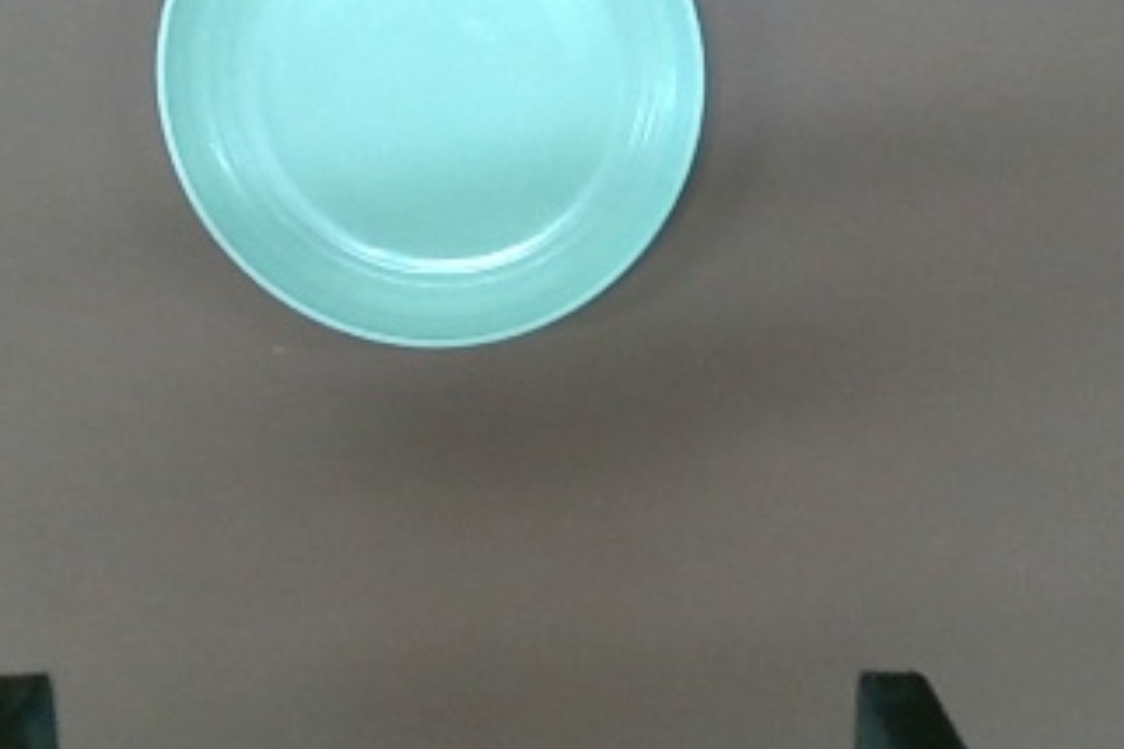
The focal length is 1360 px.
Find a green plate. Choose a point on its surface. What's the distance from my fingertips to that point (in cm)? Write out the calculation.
Where the fingertips would meet: pixel (461, 703), depth ≈ 16.4 cm
Green plate: pixel (435, 71), depth ≈ 50.8 cm
Forward = object depth - fingertip depth = 50.8 - 16.4 = 34.4 cm
Right of the fingertips ≈ -3.1 cm
Down from the fingertips ≈ -10.6 cm
Straight-line distance = sqrt(forward^2 + right^2 + down^2) = sqrt(34.4^2 + (-3.1)^2 + (-10.6)^2) = 36.1 cm
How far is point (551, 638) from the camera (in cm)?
55.7
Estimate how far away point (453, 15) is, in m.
0.50
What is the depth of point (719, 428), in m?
0.54
